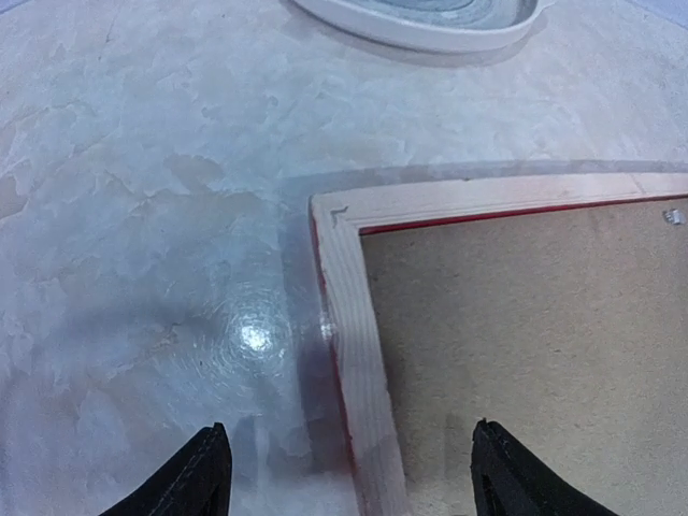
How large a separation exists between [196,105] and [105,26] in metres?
0.106

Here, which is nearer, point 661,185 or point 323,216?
point 323,216

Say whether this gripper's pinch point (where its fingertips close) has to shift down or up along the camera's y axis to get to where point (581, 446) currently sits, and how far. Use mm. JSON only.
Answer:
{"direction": "down", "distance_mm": 31}

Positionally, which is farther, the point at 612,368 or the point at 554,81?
the point at 554,81

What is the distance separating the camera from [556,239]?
0.500 feet

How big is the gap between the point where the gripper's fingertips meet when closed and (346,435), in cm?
2.9

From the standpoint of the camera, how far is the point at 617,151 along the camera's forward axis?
0.193 metres

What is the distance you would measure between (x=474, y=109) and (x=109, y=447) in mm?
231

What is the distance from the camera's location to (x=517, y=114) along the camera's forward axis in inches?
7.31

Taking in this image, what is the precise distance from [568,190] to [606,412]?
105mm

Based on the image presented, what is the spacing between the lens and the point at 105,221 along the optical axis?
0.141 meters

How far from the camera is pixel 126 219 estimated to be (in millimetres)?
142

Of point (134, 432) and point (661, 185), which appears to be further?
point (661, 185)

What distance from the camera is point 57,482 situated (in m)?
0.107

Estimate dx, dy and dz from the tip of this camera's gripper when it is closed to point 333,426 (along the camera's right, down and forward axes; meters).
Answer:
(-0.005, 0.011, 0.037)

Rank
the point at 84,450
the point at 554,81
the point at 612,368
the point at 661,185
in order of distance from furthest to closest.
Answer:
the point at 554,81, the point at 661,185, the point at 612,368, the point at 84,450

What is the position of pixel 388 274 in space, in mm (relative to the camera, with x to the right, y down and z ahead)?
(16, 6, 139)

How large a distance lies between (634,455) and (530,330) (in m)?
0.097

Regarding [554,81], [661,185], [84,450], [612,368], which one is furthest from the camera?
[554,81]

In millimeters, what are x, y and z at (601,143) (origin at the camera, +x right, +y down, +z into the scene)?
(160, -72, 192)

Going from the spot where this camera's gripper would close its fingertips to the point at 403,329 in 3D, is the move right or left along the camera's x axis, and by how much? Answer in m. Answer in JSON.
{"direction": "right", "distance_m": 0.020}

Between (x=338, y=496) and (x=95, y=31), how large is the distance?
28.0 centimetres

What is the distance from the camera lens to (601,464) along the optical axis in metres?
0.128

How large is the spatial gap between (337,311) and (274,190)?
0.060 m

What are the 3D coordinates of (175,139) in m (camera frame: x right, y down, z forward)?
(-0.077, -0.054, 0.155)

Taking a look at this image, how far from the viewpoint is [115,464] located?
0.115m

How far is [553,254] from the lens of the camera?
0.150 meters
